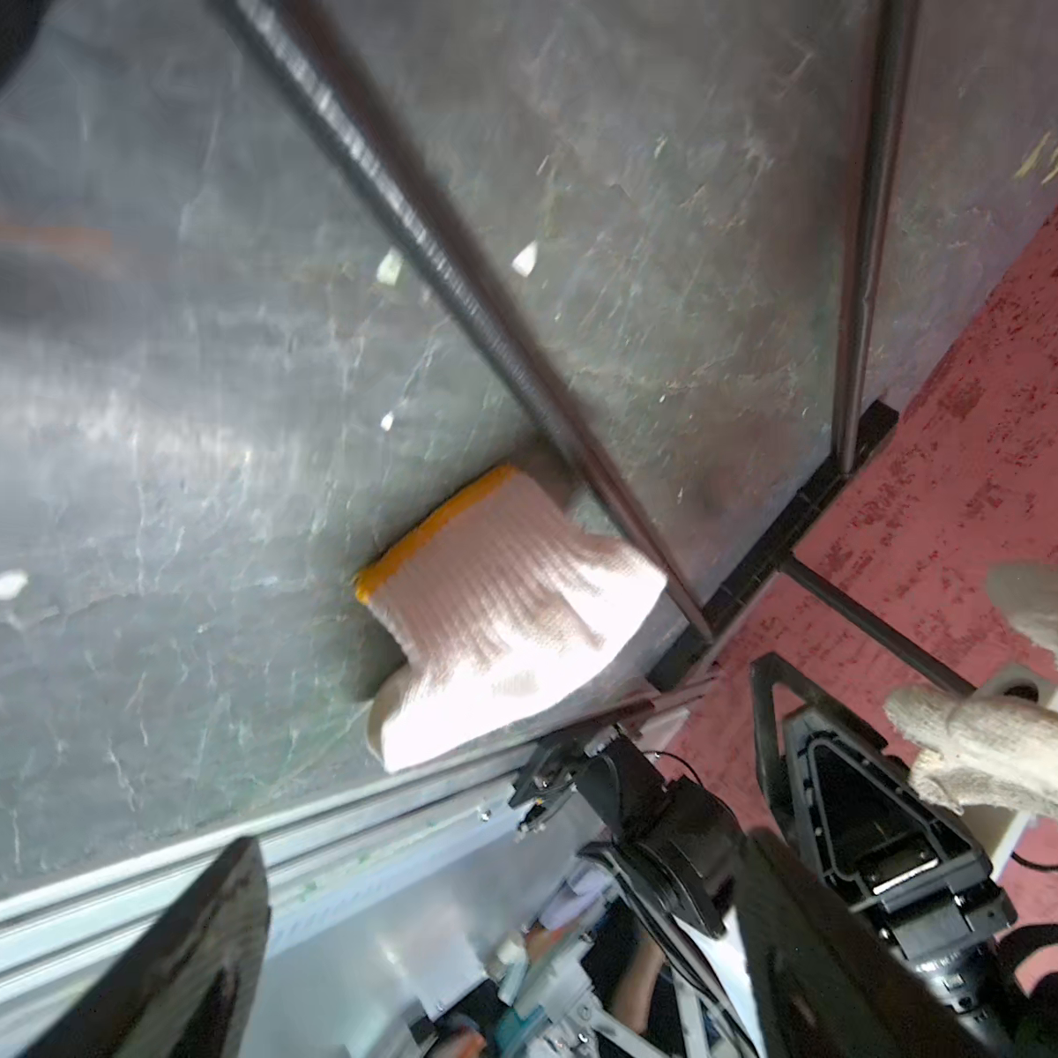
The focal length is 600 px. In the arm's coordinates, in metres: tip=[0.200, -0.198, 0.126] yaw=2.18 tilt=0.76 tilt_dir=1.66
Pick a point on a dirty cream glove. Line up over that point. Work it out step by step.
Dirty cream glove: pixel (510, 600)
Spot straight below the gripper: (223, 470)
Gap right in the picture ≈ 0.063 m
Gap up in the picture ≈ -0.062 m
Picture right, in the arm's axes = (cos(yaw), sin(yaw)) = (cos(2.18), sin(2.18)) = (-0.572, 0.820)
Picture up, in the arm's axes = (-sin(yaw), cos(yaw)) = (-0.820, -0.572)
Move = gap right × picture right + gap up × picture up = 0.063 × (-0.572, 0.820) + (-0.062) × (-0.820, -0.572) = (0.015, 0.087) m
Goal = tip + move = (0.200, -0.198) + (0.015, 0.087) = (0.215, -0.111) m
Distance to move = √(0.015² + 0.087²) = 0.088 m
Lined up to begin with (within 0.02 m)? 0.088 ≥ 0.02, so no
